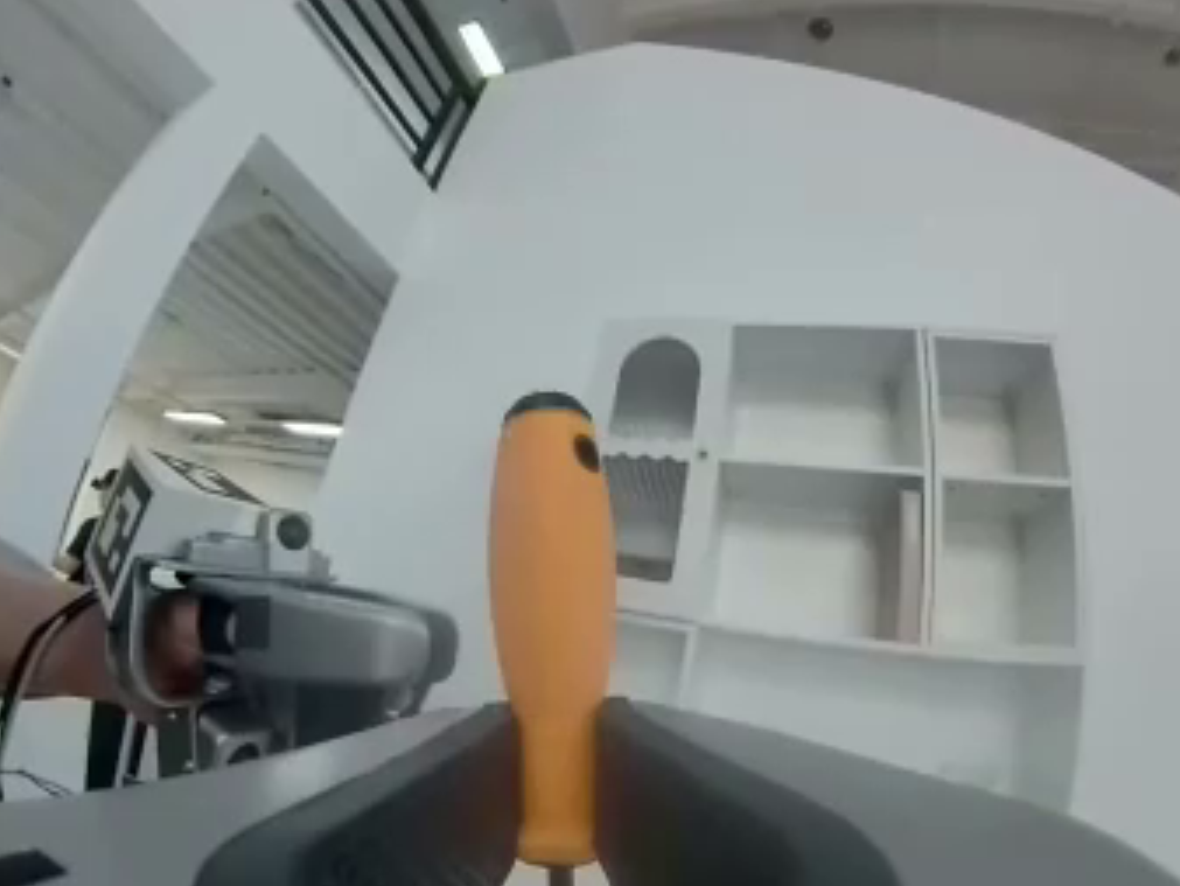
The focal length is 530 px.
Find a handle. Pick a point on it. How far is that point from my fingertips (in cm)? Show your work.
Where the fingertips would meet: at (548, 690), depth ≈ 10.7 cm
Handle: at (554, 614), depth ≈ 10.5 cm
Forward = object depth - fingertip depth = 10.5 - 10.7 = -0.2 cm
Right of the fingertips ≈ 0.2 cm
Down from the fingertips ≈ -1.8 cm
Straight-line distance = sqrt(forward^2 + right^2 + down^2) = sqrt((-0.2)^2 + 0.2^2 + (-1.8)^2) = 1.8 cm
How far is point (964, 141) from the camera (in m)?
1.455
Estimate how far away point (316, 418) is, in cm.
421.9
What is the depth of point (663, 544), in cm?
101.8
